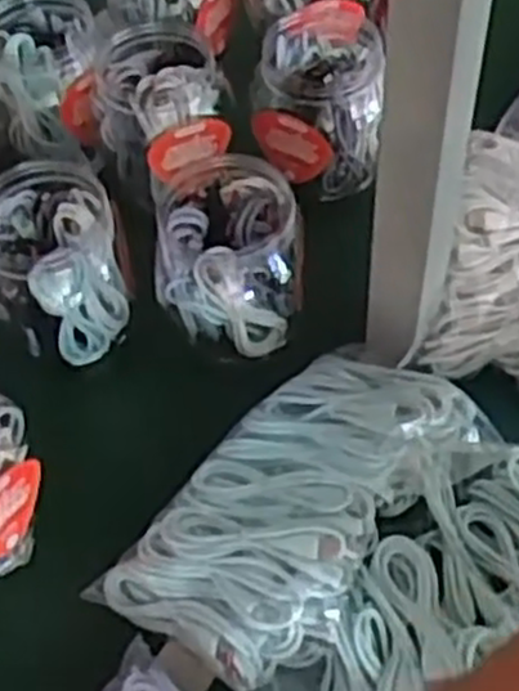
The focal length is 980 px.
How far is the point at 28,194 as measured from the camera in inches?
27.59

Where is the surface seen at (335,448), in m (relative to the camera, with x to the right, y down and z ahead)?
(0.049, 0.067, 0.644)

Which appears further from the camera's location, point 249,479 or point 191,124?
point 191,124

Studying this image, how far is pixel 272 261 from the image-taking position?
26.14 inches

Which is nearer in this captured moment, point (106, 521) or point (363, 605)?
point (363, 605)

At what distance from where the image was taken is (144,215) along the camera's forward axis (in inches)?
32.40

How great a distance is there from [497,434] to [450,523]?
0.221 ft

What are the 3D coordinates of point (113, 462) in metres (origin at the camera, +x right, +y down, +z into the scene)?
(-0.117, 0.094, 0.791)

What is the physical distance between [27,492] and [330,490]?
0.192 metres

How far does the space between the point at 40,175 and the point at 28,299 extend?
3.58 inches

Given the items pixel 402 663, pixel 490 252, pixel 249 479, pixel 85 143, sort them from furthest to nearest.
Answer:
1. pixel 85 143
2. pixel 490 252
3. pixel 249 479
4. pixel 402 663

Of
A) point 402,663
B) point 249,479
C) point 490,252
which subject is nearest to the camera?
point 402,663

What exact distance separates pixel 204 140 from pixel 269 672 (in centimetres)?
39.8

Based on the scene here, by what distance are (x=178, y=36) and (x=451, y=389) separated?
356 millimetres

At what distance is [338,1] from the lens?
0.809 metres

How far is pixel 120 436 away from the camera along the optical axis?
789 mm

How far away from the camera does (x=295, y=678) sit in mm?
601

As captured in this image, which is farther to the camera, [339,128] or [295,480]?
[339,128]

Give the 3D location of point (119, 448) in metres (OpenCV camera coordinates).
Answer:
(-0.113, 0.082, 0.789)

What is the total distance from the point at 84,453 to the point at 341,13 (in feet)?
1.367

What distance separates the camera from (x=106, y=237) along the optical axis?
2.233ft

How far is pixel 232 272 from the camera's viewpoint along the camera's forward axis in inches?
25.53

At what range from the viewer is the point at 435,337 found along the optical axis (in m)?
0.708
